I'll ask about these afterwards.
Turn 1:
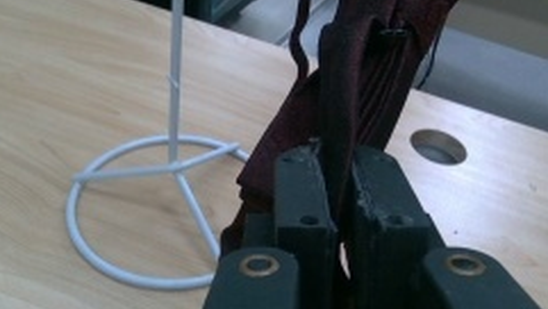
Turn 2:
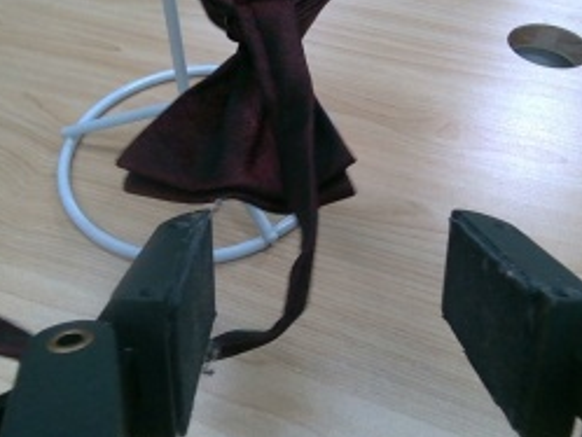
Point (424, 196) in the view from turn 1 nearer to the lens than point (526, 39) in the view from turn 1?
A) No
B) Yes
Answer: B) Yes
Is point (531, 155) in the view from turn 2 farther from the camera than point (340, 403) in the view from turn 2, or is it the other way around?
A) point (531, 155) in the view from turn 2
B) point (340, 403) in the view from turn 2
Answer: A) point (531, 155) in the view from turn 2
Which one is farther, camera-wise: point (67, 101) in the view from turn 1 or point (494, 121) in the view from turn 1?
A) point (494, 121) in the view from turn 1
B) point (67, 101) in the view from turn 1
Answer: A) point (494, 121) in the view from turn 1
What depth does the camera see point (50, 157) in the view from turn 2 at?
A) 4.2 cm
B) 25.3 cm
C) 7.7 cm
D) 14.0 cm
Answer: B) 25.3 cm
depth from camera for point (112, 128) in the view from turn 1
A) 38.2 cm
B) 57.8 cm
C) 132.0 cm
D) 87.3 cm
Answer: A) 38.2 cm
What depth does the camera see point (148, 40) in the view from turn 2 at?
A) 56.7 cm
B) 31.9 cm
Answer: B) 31.9 cm
